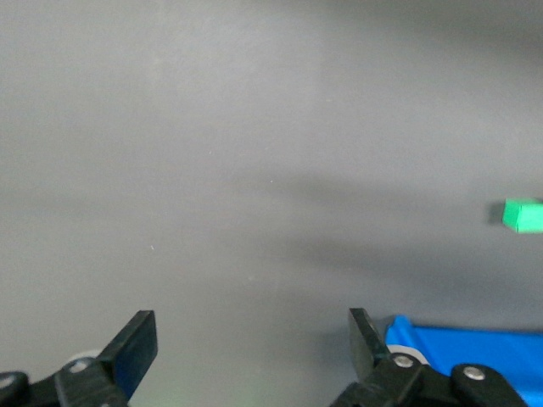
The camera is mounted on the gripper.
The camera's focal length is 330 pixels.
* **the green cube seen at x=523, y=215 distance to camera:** 458 mm.
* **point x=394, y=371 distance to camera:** 100 mm.
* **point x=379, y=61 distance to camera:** 429 mm.
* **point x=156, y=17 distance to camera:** 414 mm.
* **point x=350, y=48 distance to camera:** 425 mm.
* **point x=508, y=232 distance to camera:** 499 mm.
